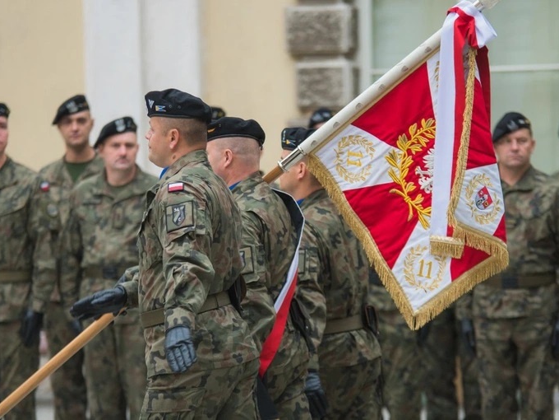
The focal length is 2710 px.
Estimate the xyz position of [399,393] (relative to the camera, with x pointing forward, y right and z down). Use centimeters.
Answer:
(1781, 79, 120)

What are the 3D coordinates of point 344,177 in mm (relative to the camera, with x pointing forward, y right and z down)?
(12798, 305, -154)

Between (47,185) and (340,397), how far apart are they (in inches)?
166

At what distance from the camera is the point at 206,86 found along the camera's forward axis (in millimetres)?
20936

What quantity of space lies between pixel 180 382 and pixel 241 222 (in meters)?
0.86

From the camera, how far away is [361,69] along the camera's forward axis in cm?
2056

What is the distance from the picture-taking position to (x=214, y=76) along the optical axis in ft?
68.6

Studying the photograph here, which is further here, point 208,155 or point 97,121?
point 97,121

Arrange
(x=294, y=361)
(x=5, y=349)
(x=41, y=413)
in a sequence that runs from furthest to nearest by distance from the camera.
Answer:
1. (x=41, y=413)
2. (x=5, y=349)
3. (x=294, y=361)

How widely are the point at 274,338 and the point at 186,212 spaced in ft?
6.96

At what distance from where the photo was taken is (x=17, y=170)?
677 inches

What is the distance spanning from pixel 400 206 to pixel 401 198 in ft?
0.13

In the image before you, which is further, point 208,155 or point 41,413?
point 41,413

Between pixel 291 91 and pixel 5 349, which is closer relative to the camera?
pixel 5 349

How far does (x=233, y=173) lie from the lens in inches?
495

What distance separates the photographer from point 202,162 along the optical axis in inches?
435

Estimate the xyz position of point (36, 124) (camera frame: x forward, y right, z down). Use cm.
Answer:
(2162, -194, -68)

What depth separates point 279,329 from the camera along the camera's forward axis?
12414 millimetres

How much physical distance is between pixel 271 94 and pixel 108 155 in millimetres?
3410

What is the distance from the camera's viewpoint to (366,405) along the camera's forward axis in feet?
46.1

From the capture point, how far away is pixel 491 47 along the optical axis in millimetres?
20192

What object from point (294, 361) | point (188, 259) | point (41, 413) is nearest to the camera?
point (188, 259)

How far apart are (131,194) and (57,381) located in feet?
4.83
